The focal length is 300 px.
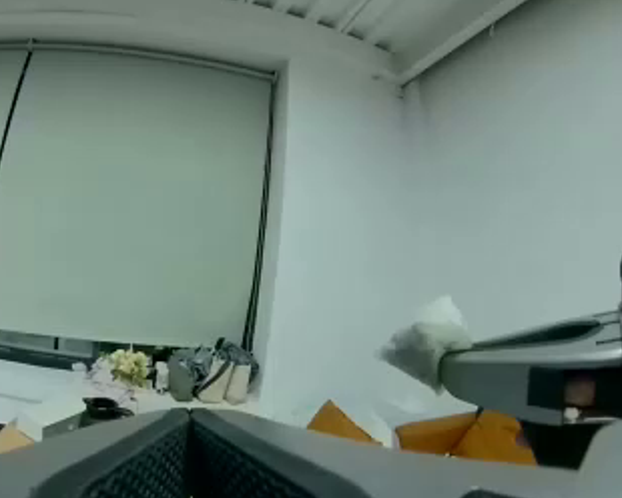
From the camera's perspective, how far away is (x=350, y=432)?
4.496 ft

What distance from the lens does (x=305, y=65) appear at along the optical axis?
2.042 meters

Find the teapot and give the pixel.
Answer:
[97,406]

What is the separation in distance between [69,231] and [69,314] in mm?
511

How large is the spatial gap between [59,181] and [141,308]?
3.136 feet

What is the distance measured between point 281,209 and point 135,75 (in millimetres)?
1348

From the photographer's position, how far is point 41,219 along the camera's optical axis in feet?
4.231

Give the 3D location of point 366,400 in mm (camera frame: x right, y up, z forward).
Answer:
(431, -1030, 2072)

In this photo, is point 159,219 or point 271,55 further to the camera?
point 271,55

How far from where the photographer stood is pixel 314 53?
2.043m

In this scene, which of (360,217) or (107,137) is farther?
(360,217)

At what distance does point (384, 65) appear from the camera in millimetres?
2307

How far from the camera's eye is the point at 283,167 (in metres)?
1.881

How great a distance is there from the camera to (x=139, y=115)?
1.640 meters

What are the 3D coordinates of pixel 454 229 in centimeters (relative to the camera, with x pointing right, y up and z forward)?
(96.9, 12.9, 213.3)

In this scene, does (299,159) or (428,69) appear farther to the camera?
(428,69)

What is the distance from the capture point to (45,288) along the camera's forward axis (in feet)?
4.198

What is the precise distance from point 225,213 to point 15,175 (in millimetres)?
1391
